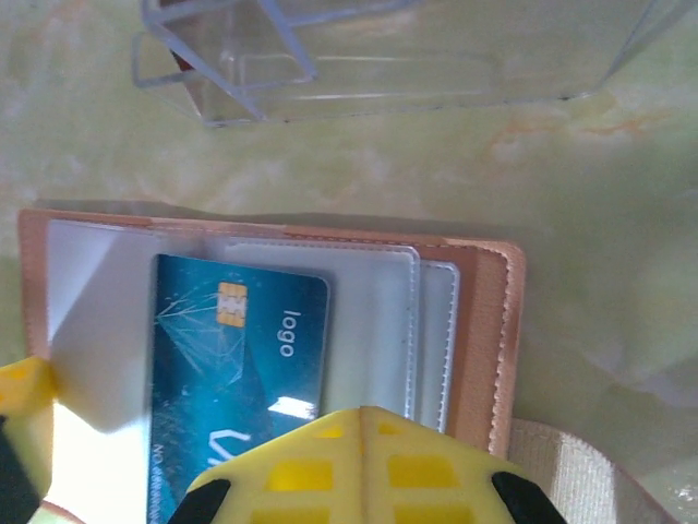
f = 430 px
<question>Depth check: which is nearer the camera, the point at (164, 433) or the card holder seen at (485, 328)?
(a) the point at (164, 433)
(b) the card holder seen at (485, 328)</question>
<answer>(b) the card holder seen at (485, 328)</answer>
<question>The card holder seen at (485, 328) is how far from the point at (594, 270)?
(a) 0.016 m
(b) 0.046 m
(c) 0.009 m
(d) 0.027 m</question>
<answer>(d) 0.027 m</answer>
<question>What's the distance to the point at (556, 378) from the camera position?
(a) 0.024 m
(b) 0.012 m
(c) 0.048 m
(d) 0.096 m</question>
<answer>(d) 0.096 m</answer>
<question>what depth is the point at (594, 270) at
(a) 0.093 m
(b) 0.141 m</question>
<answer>(a) 0.093 m</answer>
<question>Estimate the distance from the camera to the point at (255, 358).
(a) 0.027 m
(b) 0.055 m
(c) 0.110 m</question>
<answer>(c) 0.110 m</answer>
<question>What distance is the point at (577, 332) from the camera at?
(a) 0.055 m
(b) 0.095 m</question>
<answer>(b) 0.095 m</answer>
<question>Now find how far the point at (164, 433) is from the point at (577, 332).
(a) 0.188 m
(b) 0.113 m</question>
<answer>(b) 0.113 m</answer>
